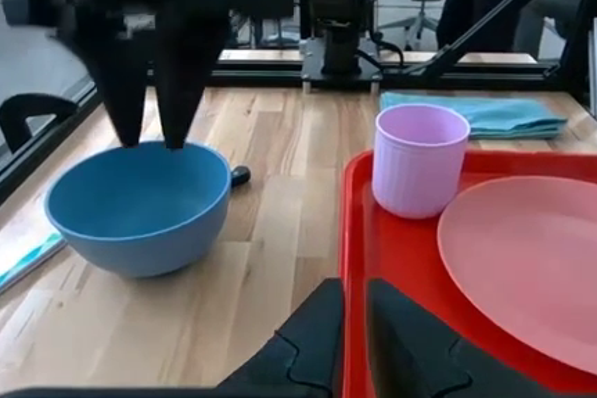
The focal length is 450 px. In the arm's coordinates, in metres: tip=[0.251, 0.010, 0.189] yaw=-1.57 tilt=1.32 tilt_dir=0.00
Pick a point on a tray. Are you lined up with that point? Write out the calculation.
Tray: pixel (388, 243)
Going straight down, the gripper lands: below the image
Gap right in the image ≈ 0.052 m
Gap up in the image ≈ 0.260 m
Image right, in the arm's axes = (cos(yaw), sin(yaw)) = (cos(-1.57), sin(-1.57)) = (0.001, -1.000)
Image up, in the arm's axes = (-sin(yaw), cos(yaw)) = (1.000, 0.001)
Move = gap right × image right + gap up × image up = 0.052 × (0.001, -1.000) + 0.260 × (1.000, 0.001) = (0.260, -0.052) m
New position = tip + move = (0.251, 0.010) + (0.260, -0.052) = (0.511, -0.042) m
Length of the move = √(0.260² + (-0.052)²) = 0.265 m
Lined up (within 0.02 m)? 0.265 ≥ 0.02, so no
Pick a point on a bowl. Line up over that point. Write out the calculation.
Bowl: pixel (136, 204)
Going straight down, the gripper lands: below the image
Gap right in the image ≈ -0.193 m
Gap up in the image ≈ 0.295 m
Image right, in the arm's axes = (cos(yaw), sin(yaw)) = (cos(-1.57), sin(-1.57)) = (0.001, -1.000)
Image up, in the arm's axes = (-sin(yaw), cos(yaw)) = (1.000, 0.001)
Move = gap right × image right + gap up × image up = -0.193 × (0.001, -1.000) + 0.295 × (1.000, 0.001) = (0.295, 0.193) m
New position = tip + move = (0.251, 0.010) + (0.295, 0.193) = (0.546, 0.203) m
Length of the move = √(0.295² + 0.193²) = 0.353 m
Lined up before the move (within 0.02 m)? 0.353 ≥ 0.02, so no
